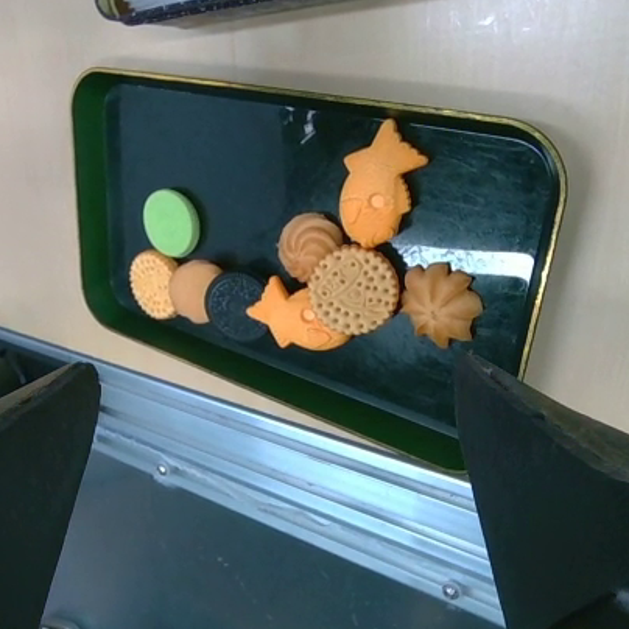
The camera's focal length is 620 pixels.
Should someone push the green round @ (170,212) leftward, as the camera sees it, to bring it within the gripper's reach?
No.

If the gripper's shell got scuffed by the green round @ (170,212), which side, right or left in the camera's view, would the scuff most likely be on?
Left.

